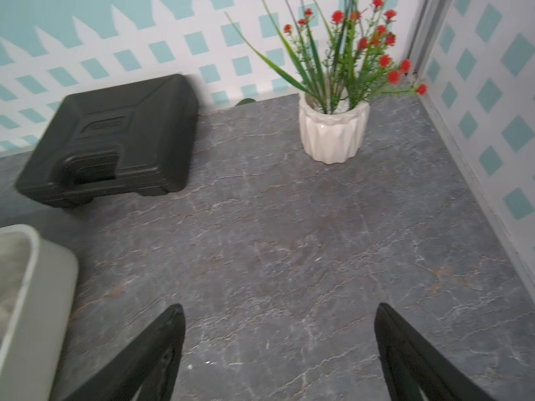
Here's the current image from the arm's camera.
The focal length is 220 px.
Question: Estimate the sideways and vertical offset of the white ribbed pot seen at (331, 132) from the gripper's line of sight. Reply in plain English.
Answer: Jog 0.059 m to the right and 0.030 m up.

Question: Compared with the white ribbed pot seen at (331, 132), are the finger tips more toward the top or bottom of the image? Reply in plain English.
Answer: The finger tips are nearer the bottom of the image than the white ribbed pot seen at (331, 132).

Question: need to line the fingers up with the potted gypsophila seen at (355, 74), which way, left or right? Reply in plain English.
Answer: Right for the potted gypsophila seen at (355, 74).

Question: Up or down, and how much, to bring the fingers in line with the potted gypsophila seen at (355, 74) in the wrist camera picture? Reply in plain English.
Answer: A correction of 0.089 m up.

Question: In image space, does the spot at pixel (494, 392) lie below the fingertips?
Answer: Yes.

